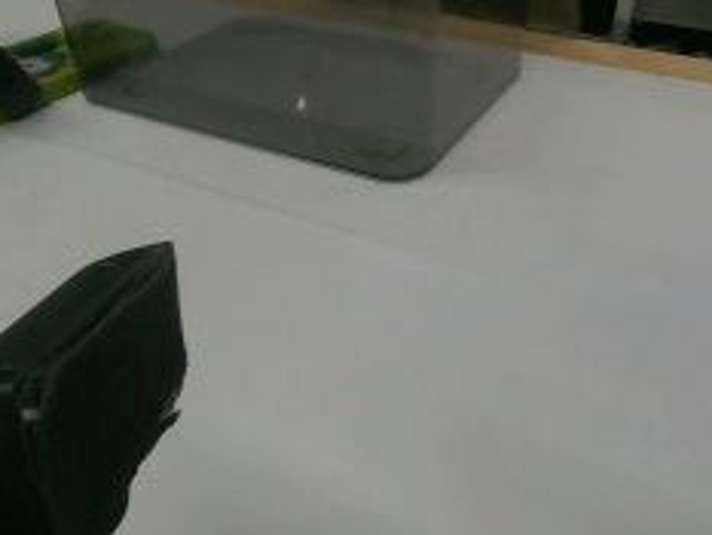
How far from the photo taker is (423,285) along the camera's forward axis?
250 mm

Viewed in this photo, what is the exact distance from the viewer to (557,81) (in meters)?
0.393

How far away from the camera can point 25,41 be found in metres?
0.448

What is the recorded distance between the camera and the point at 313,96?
30.1 cm

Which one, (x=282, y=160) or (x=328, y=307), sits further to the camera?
(x=282, y=160)

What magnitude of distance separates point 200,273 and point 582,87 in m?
0.257

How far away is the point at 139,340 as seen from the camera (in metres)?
0.080

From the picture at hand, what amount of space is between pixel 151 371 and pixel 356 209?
21.4 cm

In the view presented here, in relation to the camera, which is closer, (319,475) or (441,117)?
(319,475)

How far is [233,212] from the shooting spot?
0.295 m

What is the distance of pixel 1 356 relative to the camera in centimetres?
6.6

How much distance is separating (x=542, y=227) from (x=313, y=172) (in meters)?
0.112

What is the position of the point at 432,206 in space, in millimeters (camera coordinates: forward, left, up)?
(292, -34, 27)

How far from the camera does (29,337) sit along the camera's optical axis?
69mm

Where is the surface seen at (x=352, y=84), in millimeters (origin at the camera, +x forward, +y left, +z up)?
(285, 1, 80)

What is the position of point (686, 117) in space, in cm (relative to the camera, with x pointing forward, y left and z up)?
(35.1, -18.1, 8.2)

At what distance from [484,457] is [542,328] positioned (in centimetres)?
5.8

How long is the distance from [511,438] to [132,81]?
0.906 ft

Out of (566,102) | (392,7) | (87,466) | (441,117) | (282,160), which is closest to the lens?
(87,466)

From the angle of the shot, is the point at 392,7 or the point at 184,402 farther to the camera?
the point at 392,7

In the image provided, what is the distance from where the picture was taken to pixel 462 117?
32.9cm

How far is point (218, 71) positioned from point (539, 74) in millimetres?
199

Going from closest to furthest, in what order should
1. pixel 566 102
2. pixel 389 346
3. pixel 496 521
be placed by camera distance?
pixel 496 521 → pixel 389 346 → pixel 566 102
